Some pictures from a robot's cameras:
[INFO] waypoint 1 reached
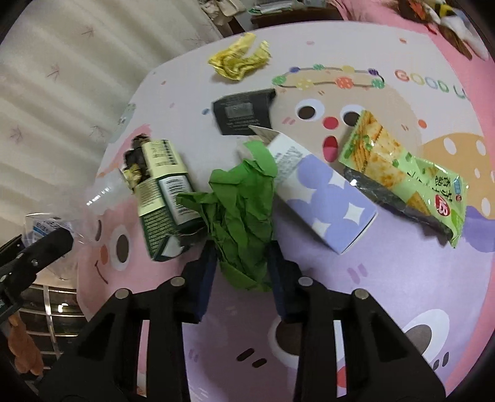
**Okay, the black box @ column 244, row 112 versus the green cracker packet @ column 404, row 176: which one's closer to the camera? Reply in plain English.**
Looking at the black box @ column 244, row 112 and the green cracker packet @ column 404, row 176, the camera sits closer to the green cracker packet.

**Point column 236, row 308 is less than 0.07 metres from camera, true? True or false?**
False

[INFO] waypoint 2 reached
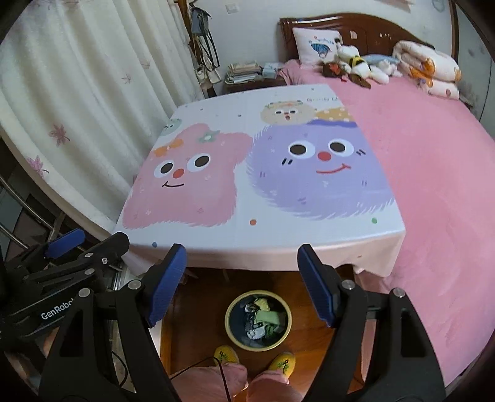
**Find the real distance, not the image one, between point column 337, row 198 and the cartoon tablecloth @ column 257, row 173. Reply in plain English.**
A straight line from point column 337, row 198 to the cartoon tablecloth @ column 257, row 173 would be 0.182 metres long.

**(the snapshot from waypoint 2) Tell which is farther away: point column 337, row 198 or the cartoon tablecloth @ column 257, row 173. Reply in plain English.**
Of point column 337, row 198 and the cartoon tablecloth @ column 257, row 173, the one farther from the camera is the cartoon tablecloth @ column 257, row 173.

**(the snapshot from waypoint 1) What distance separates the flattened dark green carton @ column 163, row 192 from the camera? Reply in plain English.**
The camera is separated from the flattened dark green carton @ column 163, row 192 by 0.134 metres.

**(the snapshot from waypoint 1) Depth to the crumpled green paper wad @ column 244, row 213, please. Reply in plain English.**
From where the picture was taken, the crumpled green paper wad @ column 244, row 213 is about 0.110 metres away.

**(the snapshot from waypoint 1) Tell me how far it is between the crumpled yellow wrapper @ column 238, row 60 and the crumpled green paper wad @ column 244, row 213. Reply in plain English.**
The real-world distance between the crumpled yellow wrapper @ column 238, row 60 and the crumpled green paper wad @ column 244, row 213 is approximately 0.193 metres.

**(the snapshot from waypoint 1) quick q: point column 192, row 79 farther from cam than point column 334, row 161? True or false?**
True

